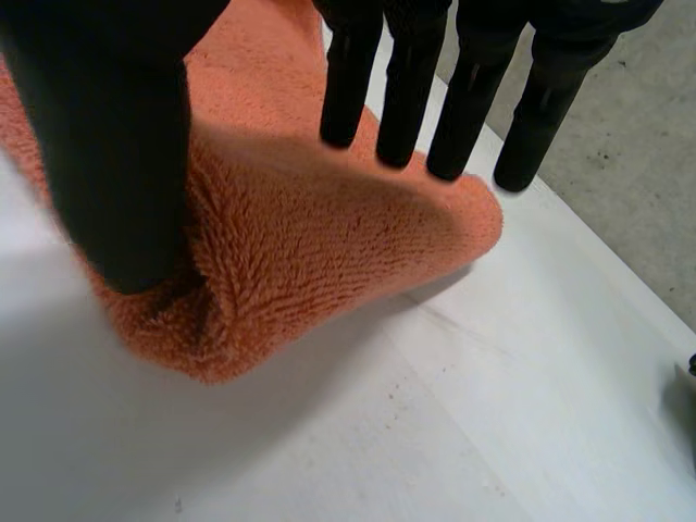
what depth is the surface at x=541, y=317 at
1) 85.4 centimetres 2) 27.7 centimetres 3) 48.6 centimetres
2
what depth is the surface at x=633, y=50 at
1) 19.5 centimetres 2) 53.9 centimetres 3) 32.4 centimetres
2
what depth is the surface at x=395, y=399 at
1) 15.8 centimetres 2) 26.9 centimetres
1
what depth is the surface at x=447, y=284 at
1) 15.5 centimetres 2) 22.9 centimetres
2
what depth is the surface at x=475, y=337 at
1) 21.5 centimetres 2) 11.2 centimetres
1
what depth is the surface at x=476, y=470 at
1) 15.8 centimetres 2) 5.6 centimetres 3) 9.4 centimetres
1
